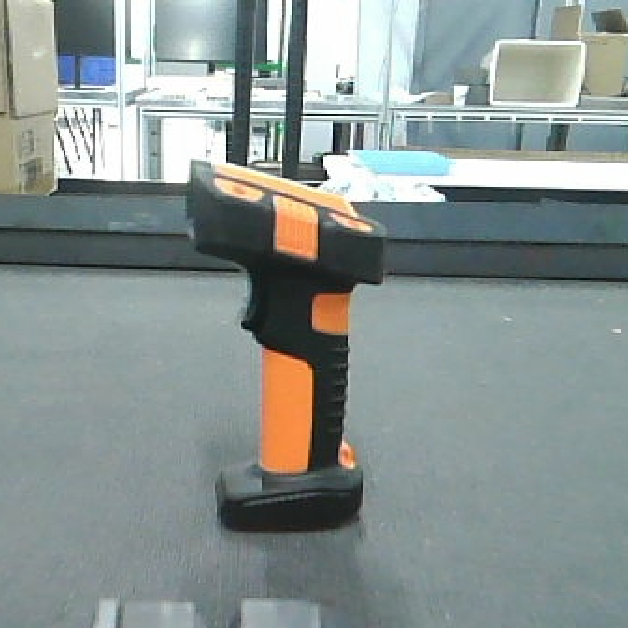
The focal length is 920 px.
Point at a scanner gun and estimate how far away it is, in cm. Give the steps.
Position in the image: (292, 344)
Endpoints: (285, 178), (285, 528)
Size in pixels = 528 - 178 = 350 px
Physical size ≈ 17.8 cm
Depth = focal length × physical size / size in pixels = 920 × 17.8 / 350 = 46.8 cm
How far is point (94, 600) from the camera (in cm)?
42.5
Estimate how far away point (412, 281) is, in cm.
100.9
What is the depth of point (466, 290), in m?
0.969
